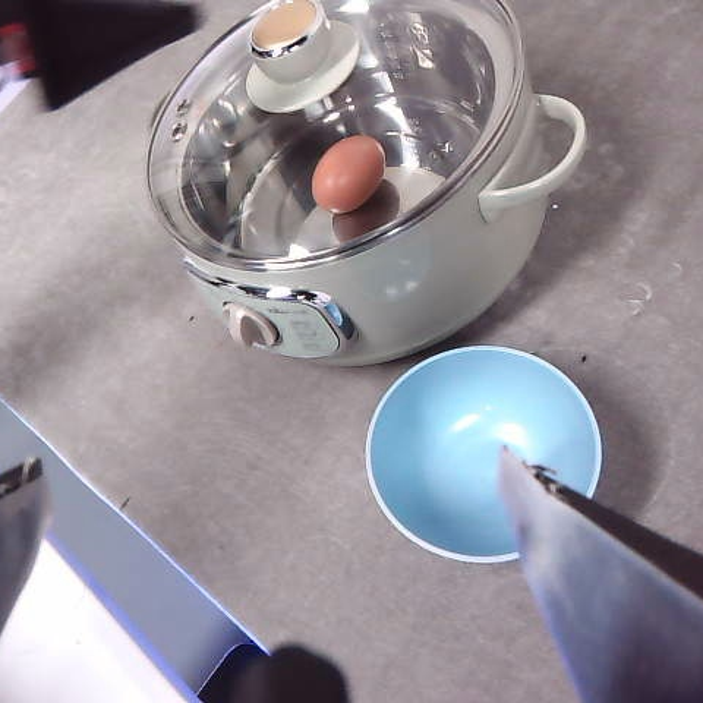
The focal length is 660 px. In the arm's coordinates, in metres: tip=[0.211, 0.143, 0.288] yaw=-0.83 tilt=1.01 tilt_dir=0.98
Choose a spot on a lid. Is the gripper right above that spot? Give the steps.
Lid: pixel (431, 87)
Where the gripper would land: (457, 678)
Error right in the picture ~ 0.043 m, ignoring height (the point only appears left of the landing spot because of the viewpoint)
Error up in the picture ~ 0.351 m
Picture right, in the arm's axes = (cos(yaw), sin(yaw)) = (cos(-0.83), sin(-0.83)) = (0.675, -0.738)
Picture up, in the arm's axes = (-sin(yaw), cos(yaw)) = (0.738, 0.675)
Move = error right * picture right + error up * picture up = 0.043 * (0.675, -0.738) + 0.351 * (0.738, 0.675) = (0.288, 0.205) m
Target = tip + move = (0.211, 0.143) + (0.288, 0.205) = (0.499, 0.348) m
Length of the move = sqrt(0.288**2 + 0.205**2) = 0.354 m
Lined up (within 0.02 m)? 0.354 >= 0.02, so no
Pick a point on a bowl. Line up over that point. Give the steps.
Bowl: pixel (472, 402)
Where the gripper would land: (457, 678)
Error right in the picture ~ 0.033 m
Error up in the picture ~ 0.144 m
Picture right, in the arm's axes = (cos(yaw), sin(yaw)) = (cos(-0.83), sin(-0.83)) = (0.675, -0.738)
Picture up, in the arm's axes = (-sin(yaw), cos(yaw)) = (0.738, 0.675)
Move = error right * picture right + error up * picture up = 0.033 * (0.675, -0.738) + 0.144 * (0.738, 0.675) = (0.129, 0.073) m
Target = tip + move = (0.211, 0.143) + (0.129, 0.073) = (0.340, 0.216) m
Length of the move = sqrt(0.129**2 + 0.073**2) = 0.148 m
Already lined up (within 0.02 m)? 0.148 >= 0.02, so no
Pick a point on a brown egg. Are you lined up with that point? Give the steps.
Brown egg: pixel (349, 172)
Where the gripper would land: (457, 678)
Error right in the picture ~ -0.018 m
Error up in the picture ~ 0.293 m
Picture right, in the arm's axes = (cos(yaw), sin(yaw)) = (cos(-0.83), sin(-0.83)) = (0.675, -0.738)
Picture up, in the arm's axes = (-sin(yaw), cos(yaw)) = (0.738, 0.675)
Move = error right * picture right + error up * picture up = -0.018 * (0.675, -0.738) + 0.293 * (0.738, 0.675) = (0.204, 0.211) m
Target = tip + move = (0.211, 0.143) + (0.204, 0.211) = (0.415, 0.354) m
Length of the move = sqrt(0.204**2 + 0.211**2) = 0.293 m
Lined up (within 0.02 m)? 0.293 >= 0.02, so no
